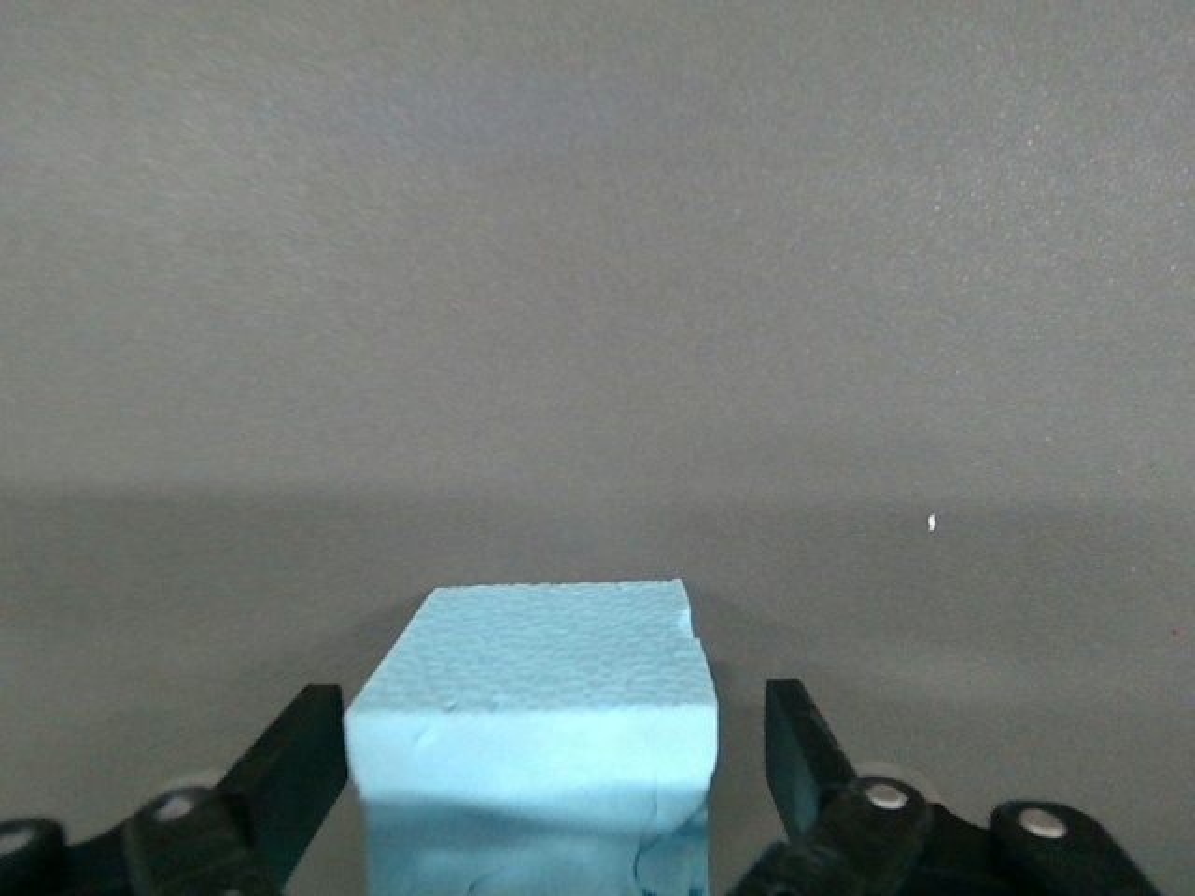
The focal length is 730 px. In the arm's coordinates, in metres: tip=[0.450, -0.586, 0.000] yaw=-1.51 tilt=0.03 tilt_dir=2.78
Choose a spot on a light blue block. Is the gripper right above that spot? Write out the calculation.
Light blue block: at (533, 728)
Where the gripper would land: (557, 729)
Error right in the picture ≈ 0.001 m
Error up in the picture ≈ 0.027 m
Picture right, in the arm's axes = (cos(yaw), sin(yaw)) = (cos(-1.51), sin(-1.51)) = (0.061, -0.998)
Picture up, in the arm's axes = (-sin(yaw), cos(yaw)) = (0.998, 0.061)
Move = error right × picture right + error up × picture up = 0.001 × (0.061, -0.998) + 0.027 × (0.998, 0.061) = (0.027, 0.001) m
New position = tip + move = (0.450, -0.586) + (0.027, 0.001) = (0.477, -0.585) m
Length of the move = √(0.027² + 0.001²) = 0.027 m
Lined up (within 0.02 m)? 0.027 ≥ 0.02, so no
